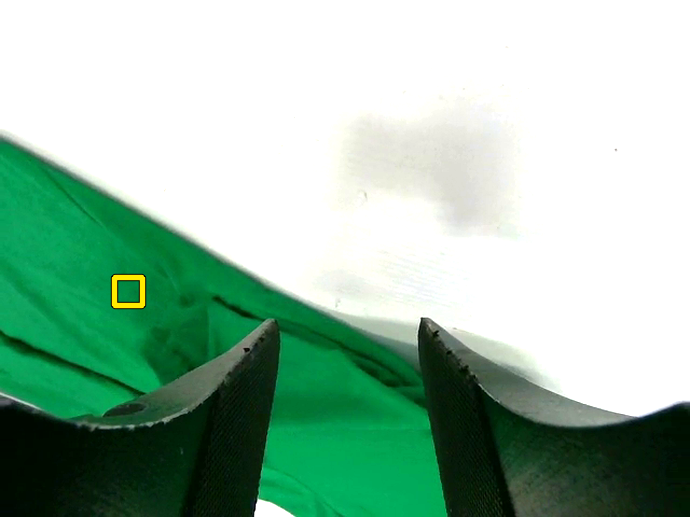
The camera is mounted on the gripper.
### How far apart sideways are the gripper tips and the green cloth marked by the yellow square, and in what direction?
left 14.0 cm

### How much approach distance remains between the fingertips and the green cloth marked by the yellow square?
7.5 cm

